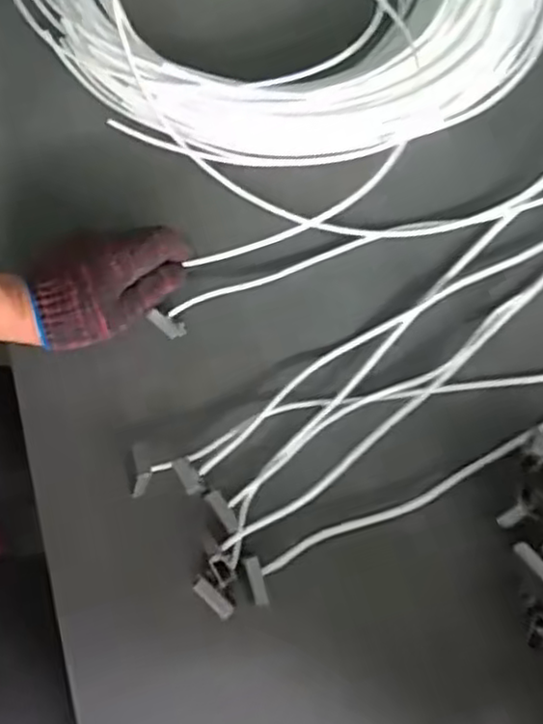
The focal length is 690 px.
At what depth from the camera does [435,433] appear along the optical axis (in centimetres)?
60.9

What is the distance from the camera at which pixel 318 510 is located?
0.58 metres

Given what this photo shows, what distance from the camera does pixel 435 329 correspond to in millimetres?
615

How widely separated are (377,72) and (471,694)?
0.49 m

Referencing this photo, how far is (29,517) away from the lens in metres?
0.68

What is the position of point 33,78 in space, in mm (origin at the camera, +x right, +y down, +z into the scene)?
(-214, -255, 559)

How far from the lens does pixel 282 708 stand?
0.58 m

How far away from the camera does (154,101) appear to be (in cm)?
57.8

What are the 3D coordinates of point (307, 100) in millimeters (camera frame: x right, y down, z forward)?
(33, -234, 585)

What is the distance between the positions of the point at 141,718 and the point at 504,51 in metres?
0.64

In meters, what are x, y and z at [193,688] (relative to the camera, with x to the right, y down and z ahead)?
(-0.063, 0.232, 0.576)

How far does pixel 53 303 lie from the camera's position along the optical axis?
20.17 inches

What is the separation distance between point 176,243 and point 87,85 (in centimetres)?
18.1

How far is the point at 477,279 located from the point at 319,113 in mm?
201

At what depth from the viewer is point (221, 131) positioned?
59.6 cm

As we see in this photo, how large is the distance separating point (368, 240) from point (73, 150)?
11.01 inches

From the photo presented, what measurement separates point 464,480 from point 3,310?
0.39m

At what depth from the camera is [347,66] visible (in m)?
0.60
